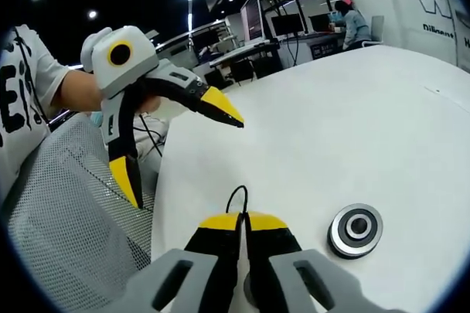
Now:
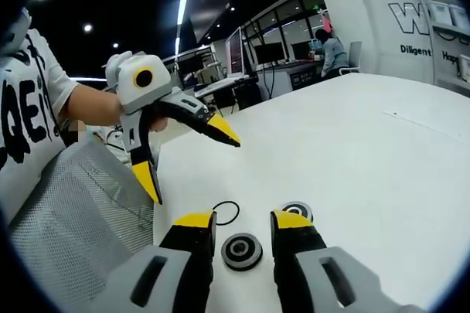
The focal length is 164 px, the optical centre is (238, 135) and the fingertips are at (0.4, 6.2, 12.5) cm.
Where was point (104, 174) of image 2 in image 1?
[96, 159]
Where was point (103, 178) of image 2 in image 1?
[95, 164]
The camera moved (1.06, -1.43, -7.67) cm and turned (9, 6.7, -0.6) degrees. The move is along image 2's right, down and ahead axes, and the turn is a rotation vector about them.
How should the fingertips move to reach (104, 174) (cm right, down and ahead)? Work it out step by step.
Same point in image 1: (96, 159)
Lens distortion: too large to triangulate
Depth by eye: about 21.5 cm
Right of the camera: about -24.2 cm
Down from the camera: about 7.1 cm
From the fingertips = (right, down, depth) - fingertips = (-24.2, 7.1, 21.5) - (0.4, 6.2, 12.5) = (-24.6, 0.9, 9.0) cm
Would closing now pinch that exact spot? no
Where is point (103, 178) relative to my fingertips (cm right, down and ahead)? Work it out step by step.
Same point in image 1: (95, 164)
Lens distortion: too large to triangulate
Depth by eye: about 20.5 cm
Right of the camera: about -23.8 cm
Down from the camera: about 7.7 cm
From the fingertips = (right, down, depth) - fingertips = (-23.8, 7.7, 20.5) - (0.4, 6.2, 12.5) = (-24.2, 1.5, 8.0) cm
Would closing now pinch that exact spot? no
